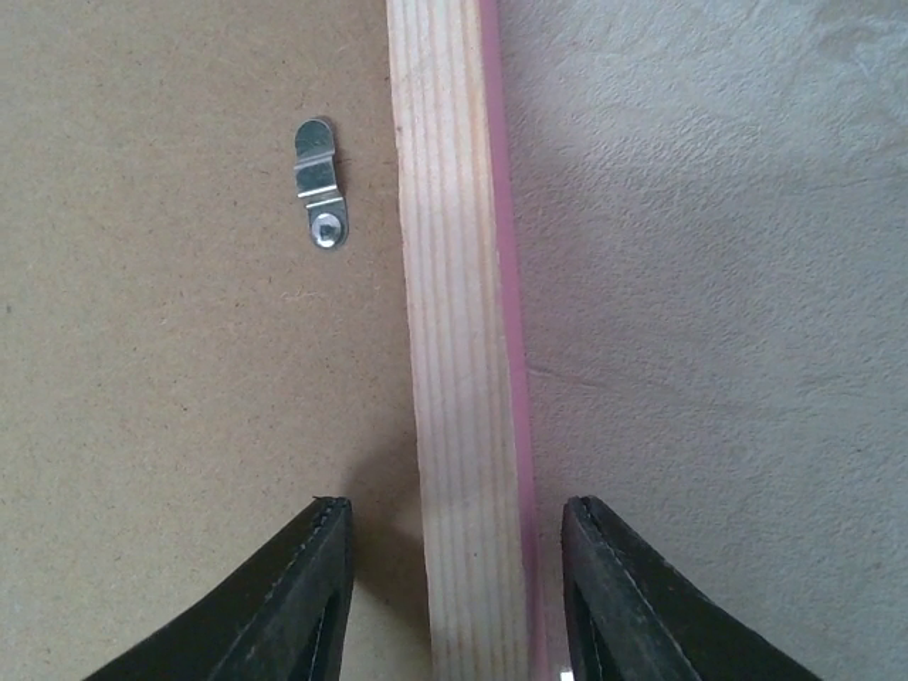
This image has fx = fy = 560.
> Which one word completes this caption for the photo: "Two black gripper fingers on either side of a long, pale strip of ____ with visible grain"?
wood
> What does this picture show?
Two black gripper fingers are positioned on either side of a pale wooden strip with a pink side, with a brown board bearing a small metal clip on the left and a wrinkled greyish surface on the right.
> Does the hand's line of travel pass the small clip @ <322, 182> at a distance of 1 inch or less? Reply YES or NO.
NO.
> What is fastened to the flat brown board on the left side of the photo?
a small metal clip
